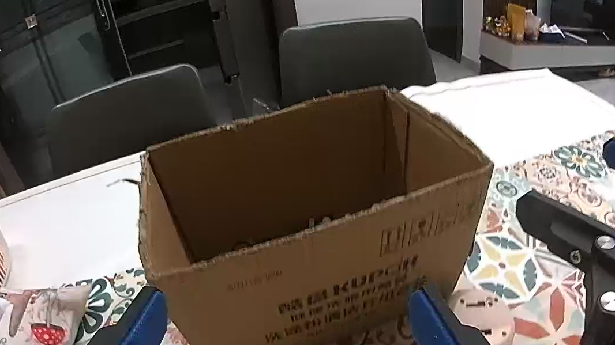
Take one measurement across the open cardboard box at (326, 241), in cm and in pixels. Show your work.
True size: about 19.9 cm
Opposite edges: (280, 111), (358, 331)
Size in the image = sqrt((358 - 280)^2 + (331 - 111)^2) = 233 px
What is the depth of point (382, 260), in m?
0.222
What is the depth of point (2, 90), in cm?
119.1
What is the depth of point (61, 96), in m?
1.316
